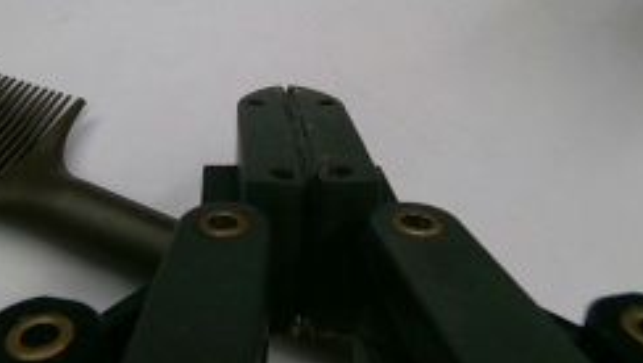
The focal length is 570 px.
Seen from the camera, the surface at <275, 124> lies at a depth of 98mm.
Seen from the camera, the surface at <475, 227> lies at a depth of 184mm.
Seen from the camera, the surface at <378, 96> lies at a depth of 203mm.
Seen from the camera, the surface at <114, 103> lies at a depth of 173mm.
Seen from the camera, the surface at <278, 72> lies at a depth of 197mm.
Seen from the camera, the surface at <38, 240> lies at a depth of 145mm.
